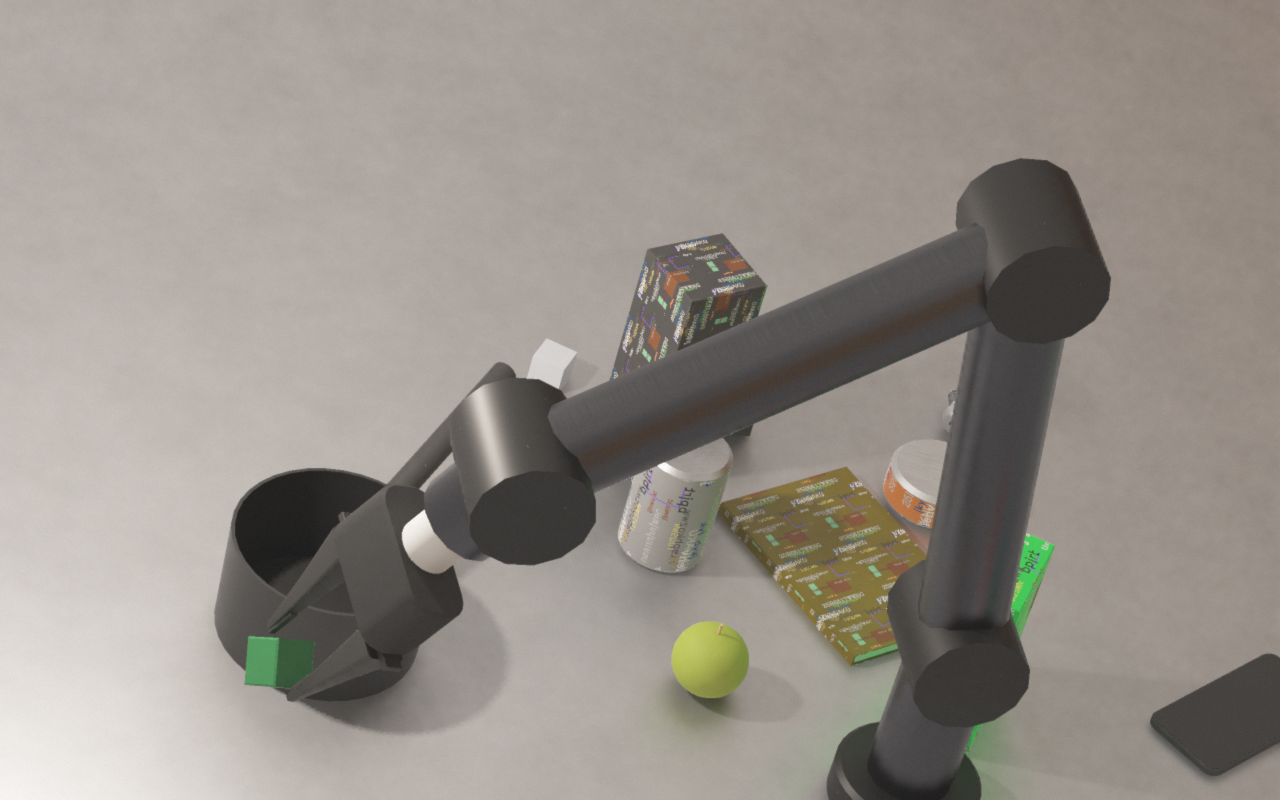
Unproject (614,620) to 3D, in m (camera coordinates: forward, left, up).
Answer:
(3.875, 0.021, -0.179)

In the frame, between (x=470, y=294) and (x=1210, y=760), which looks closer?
(x=1210, y=760)

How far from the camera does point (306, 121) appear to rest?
429.1 centimetres

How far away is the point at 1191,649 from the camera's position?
4.010m

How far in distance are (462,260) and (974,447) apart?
2.653 ft

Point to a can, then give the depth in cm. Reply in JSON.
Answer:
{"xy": [675, 509], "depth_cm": 388.4}

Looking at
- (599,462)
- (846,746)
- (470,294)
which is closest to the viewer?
(599,462)

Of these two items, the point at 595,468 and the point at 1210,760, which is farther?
the point at 1210,760

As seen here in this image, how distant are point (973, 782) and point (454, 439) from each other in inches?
24.10

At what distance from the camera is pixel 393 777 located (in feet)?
12.074

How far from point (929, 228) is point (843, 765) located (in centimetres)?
77.7

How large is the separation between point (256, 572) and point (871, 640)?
1.672ft

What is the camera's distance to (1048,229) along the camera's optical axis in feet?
11.038

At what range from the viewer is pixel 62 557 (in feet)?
12.417

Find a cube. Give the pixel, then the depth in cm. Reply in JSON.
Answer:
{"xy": [552, 364], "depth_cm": 405.9}

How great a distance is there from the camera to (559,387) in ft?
13.358

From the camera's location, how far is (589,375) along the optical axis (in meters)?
4.107

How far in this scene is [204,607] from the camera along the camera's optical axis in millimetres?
3778

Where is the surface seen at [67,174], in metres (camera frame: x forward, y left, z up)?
(4.155, 0.500, 0.197)
